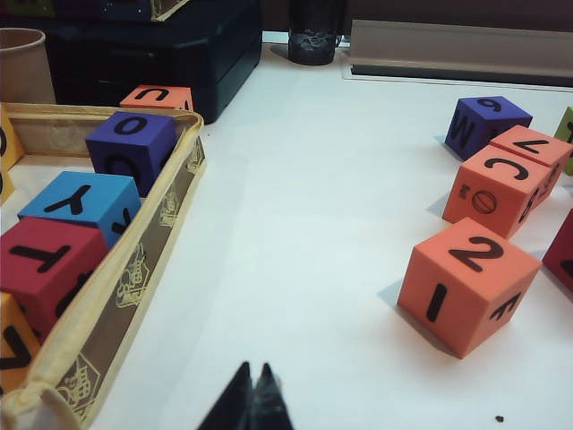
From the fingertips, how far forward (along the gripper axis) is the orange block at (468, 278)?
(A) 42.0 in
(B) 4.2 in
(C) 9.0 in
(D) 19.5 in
B
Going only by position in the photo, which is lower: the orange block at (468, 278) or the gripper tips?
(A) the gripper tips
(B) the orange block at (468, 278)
A
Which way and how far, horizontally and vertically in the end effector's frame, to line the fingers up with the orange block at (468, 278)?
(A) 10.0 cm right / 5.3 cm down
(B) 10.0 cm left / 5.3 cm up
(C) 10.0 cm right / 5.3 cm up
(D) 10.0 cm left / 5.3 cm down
A
